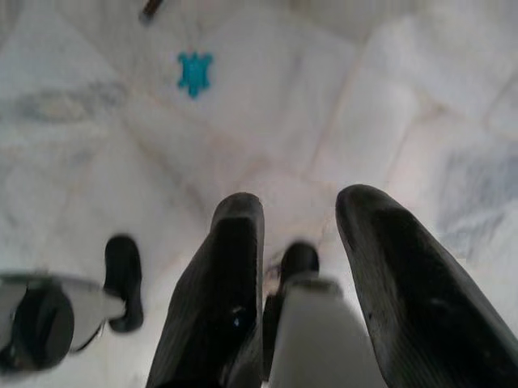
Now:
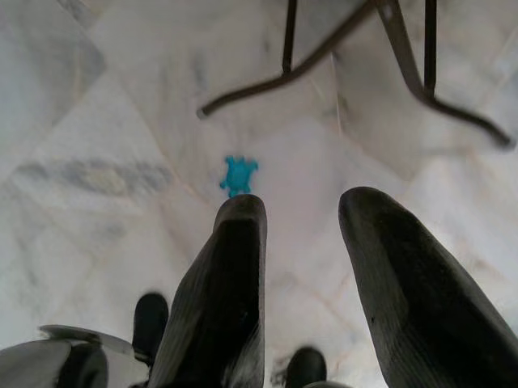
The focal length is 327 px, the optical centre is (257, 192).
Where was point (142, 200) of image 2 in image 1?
[104, 119]
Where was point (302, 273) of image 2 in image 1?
[276, 154]
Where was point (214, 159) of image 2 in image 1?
[167, 62]
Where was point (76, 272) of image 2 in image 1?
[54, 203]
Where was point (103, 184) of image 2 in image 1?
[59, 113]
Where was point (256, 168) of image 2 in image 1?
[211, 62]
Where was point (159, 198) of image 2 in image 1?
[120, 113]
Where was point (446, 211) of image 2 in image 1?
[404, 66]
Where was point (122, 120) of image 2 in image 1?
[63, 43]
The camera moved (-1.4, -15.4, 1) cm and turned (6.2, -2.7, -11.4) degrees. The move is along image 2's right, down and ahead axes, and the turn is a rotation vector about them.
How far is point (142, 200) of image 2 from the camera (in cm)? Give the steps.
Same point in image 1: (104, 119)
Lens distortion: small
Without the rotation = (104, 119) rotated by (-6.2, 2.7, 11.4) degrees = (139, 130)
Parallax in y = 130 - 200 = -70 px
Pixels from centre = 130 - 192 = -62 px
Depth = (focal length * move down - pixels from centre * move ahead) / parallax = (327 * (-15.4) - (-62) * 1) / (-70) = (-5035.8 - (-62)) / (-70) = -4973.8 / (-70) = 71.1 cm
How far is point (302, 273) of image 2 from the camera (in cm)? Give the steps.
Same point in image 1: (276, 154)
Lens distortion: small
Without the rotation = (276, 154) rotated by (-6.2, 2.7, 11.4) degrees = (295, 195)
Parallax in y = 195 - 273 = -78 px
Pixels from centre = 195 - 192 = 3 px
Depth = (focal length * move down - pixels from centre * move ahead) / parallax = (327 * (-15.4) - 3 * 1) / (-78) = (-5035.8 - 3) / (-78) = -5038.8 / (-78) = 64.6 cm
